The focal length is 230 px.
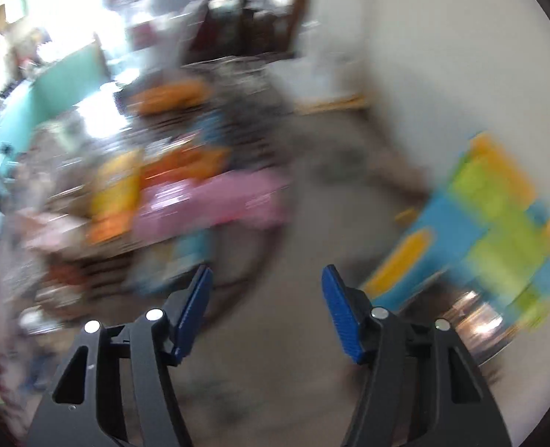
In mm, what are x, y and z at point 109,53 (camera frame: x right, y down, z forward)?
(-758, -772, 605)

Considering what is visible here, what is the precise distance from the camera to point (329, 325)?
212 mm

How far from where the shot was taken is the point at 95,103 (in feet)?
1.358

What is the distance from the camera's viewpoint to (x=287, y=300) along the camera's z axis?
0.733ft

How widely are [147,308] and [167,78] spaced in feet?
1.283

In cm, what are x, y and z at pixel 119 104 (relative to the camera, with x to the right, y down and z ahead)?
(-37.5, -28.4, 39.6)

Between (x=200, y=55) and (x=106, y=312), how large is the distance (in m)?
1.029

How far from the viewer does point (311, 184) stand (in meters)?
0.296

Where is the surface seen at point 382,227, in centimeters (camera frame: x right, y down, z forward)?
(13.9, 0.6, 27.0)

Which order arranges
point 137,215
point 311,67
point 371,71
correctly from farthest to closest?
point 311,67
point 371,71
point 137,215

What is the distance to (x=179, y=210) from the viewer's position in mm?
202

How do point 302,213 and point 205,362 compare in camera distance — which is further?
point 302,213

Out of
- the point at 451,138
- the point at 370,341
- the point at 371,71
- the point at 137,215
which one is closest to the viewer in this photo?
the point at 370,341

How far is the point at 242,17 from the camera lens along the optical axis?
644mm

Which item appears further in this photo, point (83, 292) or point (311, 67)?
point (311, 67)

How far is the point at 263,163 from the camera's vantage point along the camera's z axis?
1.012ft

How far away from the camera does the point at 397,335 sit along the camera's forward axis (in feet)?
0.215

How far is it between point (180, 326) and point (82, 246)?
21.1cm

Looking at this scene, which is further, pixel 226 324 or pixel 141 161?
pixel 141 161

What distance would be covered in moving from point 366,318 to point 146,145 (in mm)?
374

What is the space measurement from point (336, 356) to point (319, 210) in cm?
17.1

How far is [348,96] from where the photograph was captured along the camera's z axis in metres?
0.386

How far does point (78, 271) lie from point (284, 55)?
0.686 metres
